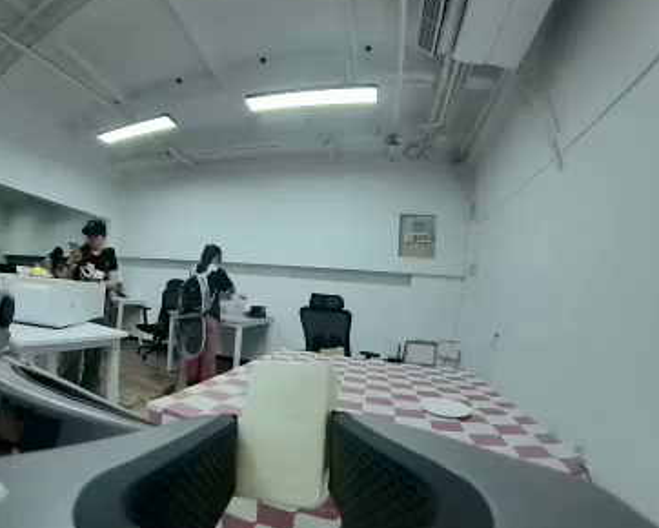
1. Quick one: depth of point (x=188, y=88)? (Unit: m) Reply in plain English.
Around 2.71 m.
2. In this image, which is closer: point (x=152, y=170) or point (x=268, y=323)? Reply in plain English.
That would be point (x=268, y=323).
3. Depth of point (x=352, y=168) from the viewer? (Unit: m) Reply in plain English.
Roughly 3.67 m.
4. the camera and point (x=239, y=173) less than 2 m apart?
no
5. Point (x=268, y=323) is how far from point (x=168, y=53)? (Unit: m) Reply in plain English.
Close to 3.35 m.
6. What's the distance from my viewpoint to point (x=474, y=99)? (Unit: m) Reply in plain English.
2.63 m or so.
